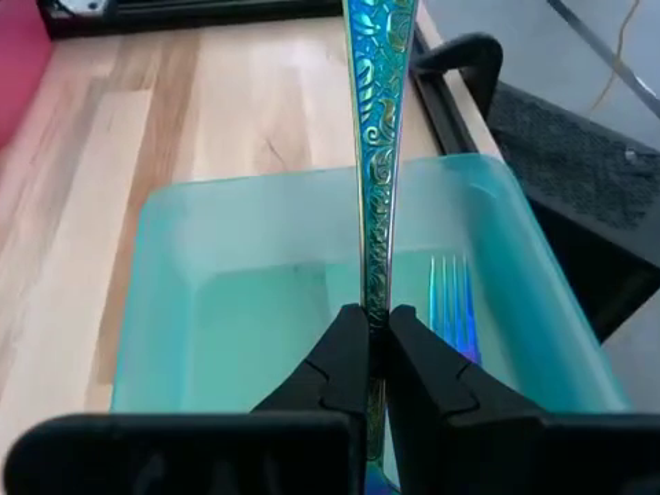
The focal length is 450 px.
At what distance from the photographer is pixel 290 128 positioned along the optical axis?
368 mm

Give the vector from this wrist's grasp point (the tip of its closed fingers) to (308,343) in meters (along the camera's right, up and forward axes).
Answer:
(-0.022, -0.035, 0.140)

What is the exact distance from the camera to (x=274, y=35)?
45.7 centimetres

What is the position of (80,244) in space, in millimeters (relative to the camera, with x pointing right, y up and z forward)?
(-167, 2, 296)

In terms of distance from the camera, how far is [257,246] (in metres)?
0.266

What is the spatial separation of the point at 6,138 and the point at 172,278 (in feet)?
0.751

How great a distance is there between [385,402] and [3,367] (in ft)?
0.803

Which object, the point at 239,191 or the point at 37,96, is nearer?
the point at 239,191

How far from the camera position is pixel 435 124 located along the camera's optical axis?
338 mm

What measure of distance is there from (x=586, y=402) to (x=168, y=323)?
19.4 cm

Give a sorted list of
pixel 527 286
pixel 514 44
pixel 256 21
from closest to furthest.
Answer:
pixel 527 286 → pixel 256 21 → pixel 514 44

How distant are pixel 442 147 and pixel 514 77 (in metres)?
1.668

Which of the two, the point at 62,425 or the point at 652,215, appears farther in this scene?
the point at 652,215

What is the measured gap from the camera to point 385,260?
98 millimetres

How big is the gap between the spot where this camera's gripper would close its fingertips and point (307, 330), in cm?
14.9

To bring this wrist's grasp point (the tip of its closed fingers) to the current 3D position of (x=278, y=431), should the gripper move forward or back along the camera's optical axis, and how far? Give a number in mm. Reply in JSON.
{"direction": "back", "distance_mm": 74}

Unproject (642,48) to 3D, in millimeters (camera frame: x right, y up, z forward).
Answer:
(1312, 833, 1858)

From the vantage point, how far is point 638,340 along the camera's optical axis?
1.079 m

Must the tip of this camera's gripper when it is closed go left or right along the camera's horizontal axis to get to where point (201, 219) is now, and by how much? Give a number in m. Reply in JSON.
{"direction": "left", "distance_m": 0.079}

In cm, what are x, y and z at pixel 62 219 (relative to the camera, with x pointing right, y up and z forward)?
(-18.6, 2.0, 30.8)

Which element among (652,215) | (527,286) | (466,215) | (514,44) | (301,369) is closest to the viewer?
(301,369)

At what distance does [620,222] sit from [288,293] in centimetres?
54.8

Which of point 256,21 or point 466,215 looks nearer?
point 466,215

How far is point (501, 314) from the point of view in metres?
0.243

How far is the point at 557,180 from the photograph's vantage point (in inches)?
25.91

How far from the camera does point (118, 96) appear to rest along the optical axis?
0.394m

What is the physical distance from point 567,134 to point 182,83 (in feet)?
2.001
